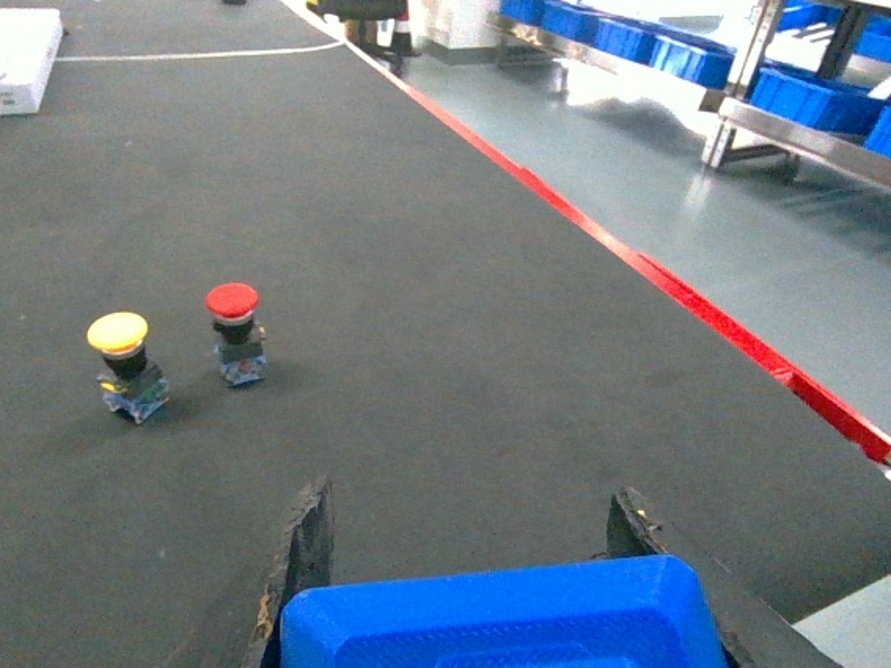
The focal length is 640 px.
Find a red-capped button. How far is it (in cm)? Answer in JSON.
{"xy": [231, 300], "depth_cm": 47.8}
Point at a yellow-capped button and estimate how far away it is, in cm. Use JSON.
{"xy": [118, 332], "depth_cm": 44.2}
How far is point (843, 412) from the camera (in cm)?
55.4
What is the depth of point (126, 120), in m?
0.989
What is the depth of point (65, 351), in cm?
54.1
